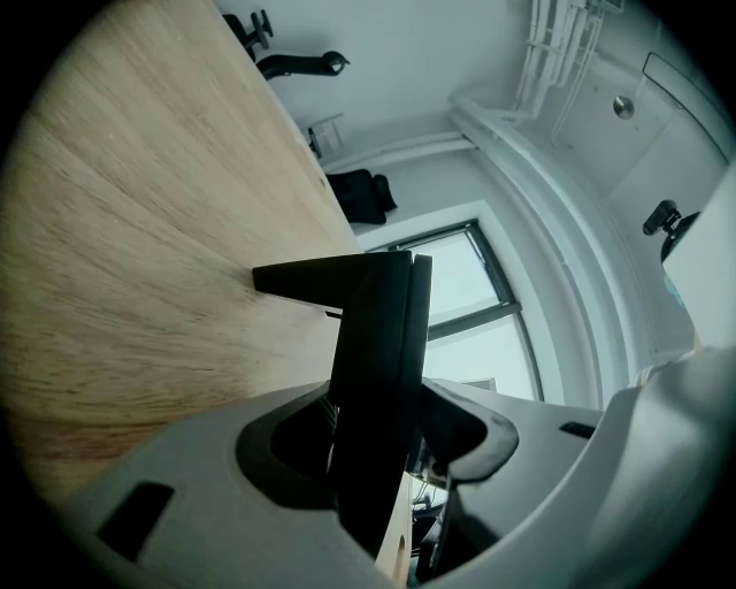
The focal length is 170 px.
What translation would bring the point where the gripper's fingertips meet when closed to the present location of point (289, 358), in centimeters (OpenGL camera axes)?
(-6.6, 0.9, -0.2)

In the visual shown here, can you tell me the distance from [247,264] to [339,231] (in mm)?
298

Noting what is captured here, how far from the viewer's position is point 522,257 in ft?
3.617

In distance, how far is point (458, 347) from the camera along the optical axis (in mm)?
1366

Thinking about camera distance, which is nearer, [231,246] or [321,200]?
[231,246]

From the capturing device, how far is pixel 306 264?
0.095m

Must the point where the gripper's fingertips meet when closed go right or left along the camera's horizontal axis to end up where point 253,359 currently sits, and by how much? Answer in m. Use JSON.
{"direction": "left", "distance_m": 0.074}

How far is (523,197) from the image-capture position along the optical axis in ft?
3.386

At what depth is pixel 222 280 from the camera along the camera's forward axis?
0.253 ft

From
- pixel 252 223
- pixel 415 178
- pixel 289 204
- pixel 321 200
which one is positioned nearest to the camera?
pixel 252 223

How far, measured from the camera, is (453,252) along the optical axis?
158.1cm

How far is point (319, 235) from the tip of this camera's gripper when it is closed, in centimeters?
20.8

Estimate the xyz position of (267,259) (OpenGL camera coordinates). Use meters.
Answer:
(-0.079, 0.027, -0.119)

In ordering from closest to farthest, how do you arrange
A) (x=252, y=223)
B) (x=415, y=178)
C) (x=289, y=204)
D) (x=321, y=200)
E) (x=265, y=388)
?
(x=265, y=388)
(x=252, y=223)
(x=289, y=204)
(x=321, y=200)
(x=415, y=178)

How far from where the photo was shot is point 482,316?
1300mm

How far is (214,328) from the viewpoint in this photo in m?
0.066

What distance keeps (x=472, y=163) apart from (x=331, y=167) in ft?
4.792

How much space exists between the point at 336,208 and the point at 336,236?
0.429ft

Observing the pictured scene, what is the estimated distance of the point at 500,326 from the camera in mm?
1318

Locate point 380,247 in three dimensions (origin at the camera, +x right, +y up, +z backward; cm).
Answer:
(7.9, 47.6, -171.7)

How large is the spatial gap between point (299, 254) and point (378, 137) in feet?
7.045

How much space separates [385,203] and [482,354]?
1545 millimetres

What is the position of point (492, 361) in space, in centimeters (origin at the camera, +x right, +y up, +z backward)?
(102.7, -57.0, -126.6)

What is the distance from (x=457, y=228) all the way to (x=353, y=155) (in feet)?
4.157

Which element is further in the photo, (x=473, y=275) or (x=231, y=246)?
(x=473, y=275)

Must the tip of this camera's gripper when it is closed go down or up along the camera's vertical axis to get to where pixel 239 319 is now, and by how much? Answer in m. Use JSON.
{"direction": "up", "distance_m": 0.040}

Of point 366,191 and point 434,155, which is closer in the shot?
point 366,191
